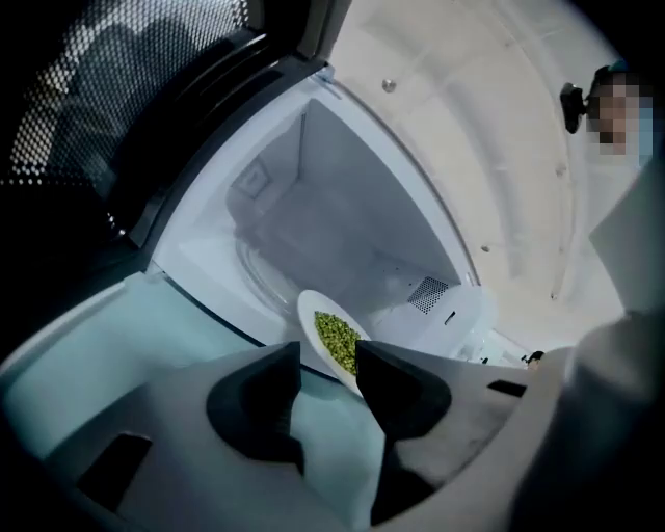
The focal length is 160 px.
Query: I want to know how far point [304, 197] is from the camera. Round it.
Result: The depth is 36 cm.
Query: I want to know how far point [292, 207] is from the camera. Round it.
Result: The depth is 36 cm.
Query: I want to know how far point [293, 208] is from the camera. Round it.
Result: The depth is 36 cm.
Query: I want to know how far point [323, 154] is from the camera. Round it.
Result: The depth is 18 cm.
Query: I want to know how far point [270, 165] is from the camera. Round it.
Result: The depth is 21 cm.
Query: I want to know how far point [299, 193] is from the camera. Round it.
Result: The depth is 36 cm.
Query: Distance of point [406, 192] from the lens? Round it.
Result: Looks like 14 cm.
